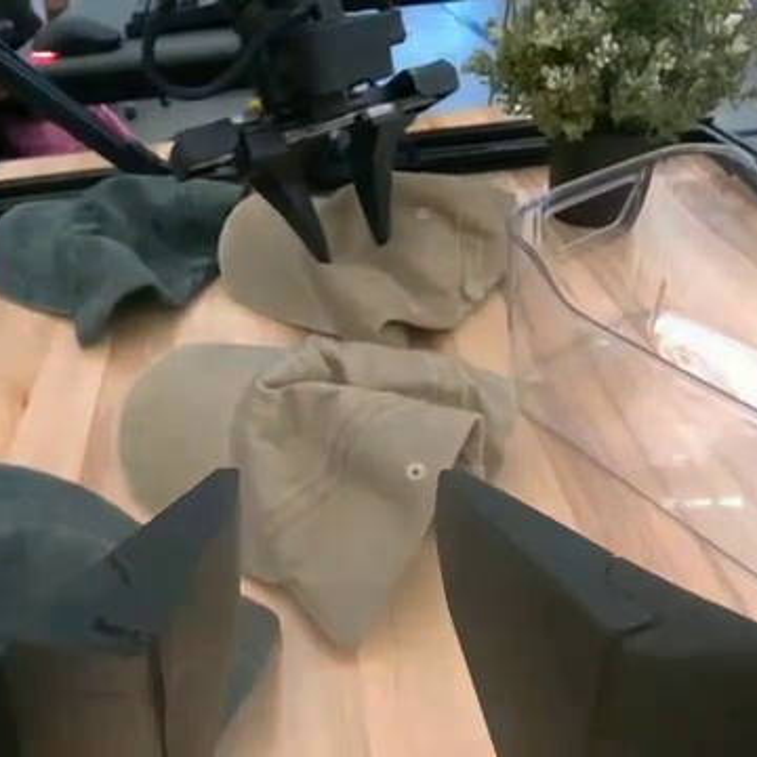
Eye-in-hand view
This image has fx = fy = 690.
<question>Which one is less far from the gripper tips: the grey hat @ (97,251) or the tan hat @ (339,419)? Answer in JSON.</question>
<answer>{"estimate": "tan hat"}</answer>
